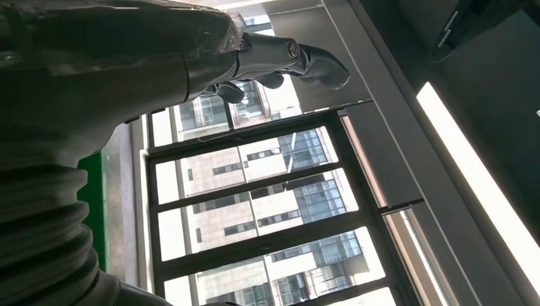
The surface at <331, 236> is at a depth of 2.45 metres.
